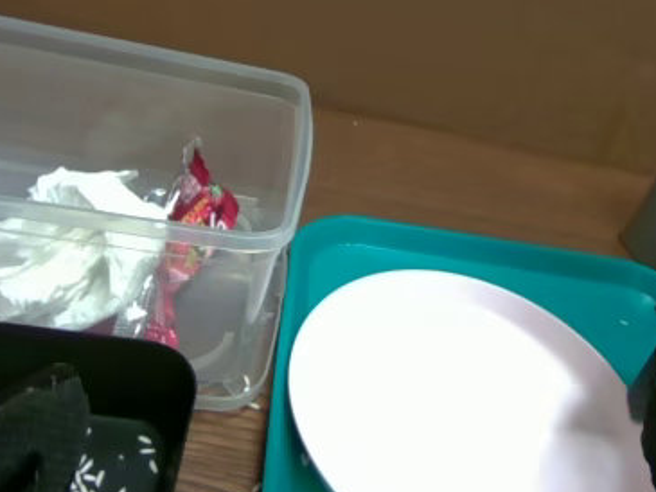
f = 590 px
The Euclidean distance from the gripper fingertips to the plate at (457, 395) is 23.4 cm.
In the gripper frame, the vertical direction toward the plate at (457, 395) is down.
